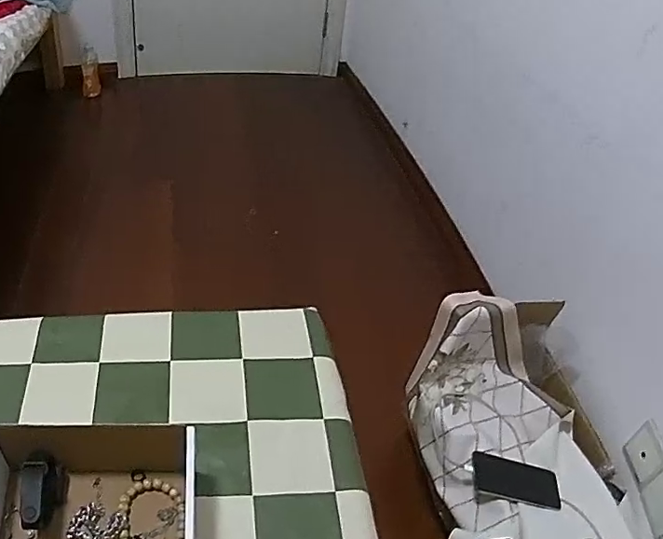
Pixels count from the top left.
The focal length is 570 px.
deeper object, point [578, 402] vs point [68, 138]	Point [68, 138].
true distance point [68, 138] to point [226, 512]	1.7 metres.
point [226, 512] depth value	0.5 metres.
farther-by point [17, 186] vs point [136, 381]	1.0 metres.
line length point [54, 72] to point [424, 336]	1.8 metres.
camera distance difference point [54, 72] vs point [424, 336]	0.8 metres.
